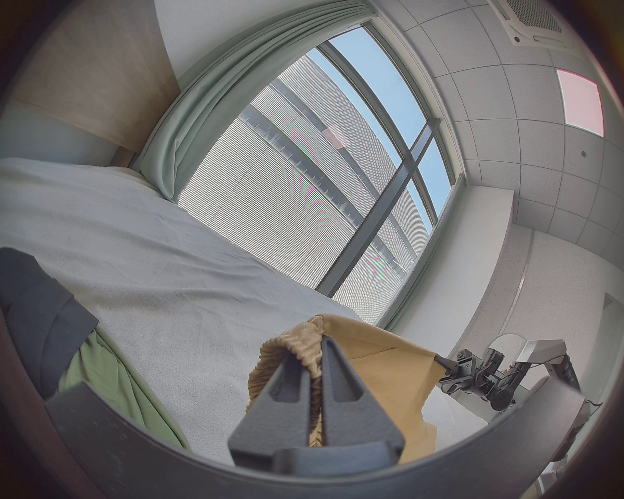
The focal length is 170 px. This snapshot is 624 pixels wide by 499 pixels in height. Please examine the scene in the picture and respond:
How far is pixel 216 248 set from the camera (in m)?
0.61

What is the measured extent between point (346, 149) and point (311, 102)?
1.500 ft

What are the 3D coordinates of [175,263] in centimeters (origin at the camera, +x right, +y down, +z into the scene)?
(-30.4, 3.1, 31.3)

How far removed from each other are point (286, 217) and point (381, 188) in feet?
3.30

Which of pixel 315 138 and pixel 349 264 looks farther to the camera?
pixel 349 264

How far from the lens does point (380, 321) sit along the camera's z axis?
72.61 inches

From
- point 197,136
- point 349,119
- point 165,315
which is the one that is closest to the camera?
point 165,315

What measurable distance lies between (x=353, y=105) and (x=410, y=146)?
2.885 ft

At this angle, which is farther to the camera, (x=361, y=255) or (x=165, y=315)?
(x=361, y=255)

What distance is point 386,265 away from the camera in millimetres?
1715

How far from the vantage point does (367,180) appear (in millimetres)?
1406

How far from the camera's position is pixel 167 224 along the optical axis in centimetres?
43.7

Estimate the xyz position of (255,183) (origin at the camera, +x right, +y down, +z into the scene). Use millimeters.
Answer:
(-344, -410, 975)

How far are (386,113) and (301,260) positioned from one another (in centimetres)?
157.3

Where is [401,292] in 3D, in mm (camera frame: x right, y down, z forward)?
(1084, 513, 1859)

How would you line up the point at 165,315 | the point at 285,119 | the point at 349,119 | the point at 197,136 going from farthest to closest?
the point at 349,119 > the point at 285,119 > the point at 197,136 > the point at 165,315

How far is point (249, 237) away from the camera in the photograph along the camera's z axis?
1061 mm

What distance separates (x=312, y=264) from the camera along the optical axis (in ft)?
4.53

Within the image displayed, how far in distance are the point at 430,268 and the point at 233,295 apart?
227.9cm

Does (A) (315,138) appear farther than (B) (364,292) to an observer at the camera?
No

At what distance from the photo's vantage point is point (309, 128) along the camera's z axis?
1032 mm

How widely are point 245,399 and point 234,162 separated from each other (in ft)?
3.47

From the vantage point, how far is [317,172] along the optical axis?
116.3 centimetres
